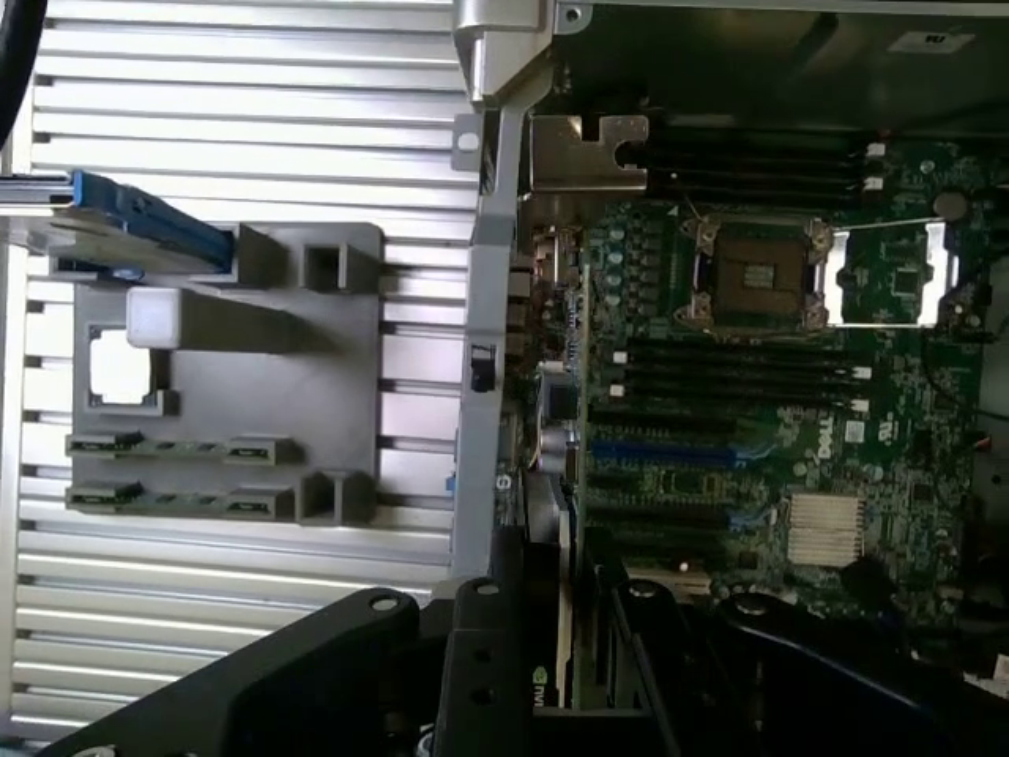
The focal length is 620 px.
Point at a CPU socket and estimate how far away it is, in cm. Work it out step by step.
Pixel: (759, 267)
Opposite edges: (694, 270), (823, 279)
Size in pixels = sqrt((823 - 694)^2 + (279 - 270)^2) = 129 px
Real size: about 7.8 cm
Distance from the camera = focal length * real size / size in pixels = 620 * 7.8 / 129 = 37.5 cm
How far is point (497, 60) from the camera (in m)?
0.252
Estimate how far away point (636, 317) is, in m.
0.396
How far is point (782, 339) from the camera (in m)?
0.388
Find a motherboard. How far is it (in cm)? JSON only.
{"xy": [776, 363], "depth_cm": 38.9}
